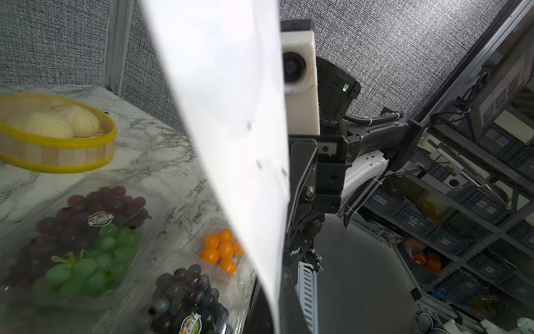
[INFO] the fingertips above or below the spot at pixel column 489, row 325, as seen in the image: above
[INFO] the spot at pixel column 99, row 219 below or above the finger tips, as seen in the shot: above
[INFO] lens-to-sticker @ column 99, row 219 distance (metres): 0.240
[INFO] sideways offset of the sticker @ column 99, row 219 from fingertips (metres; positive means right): -0.225
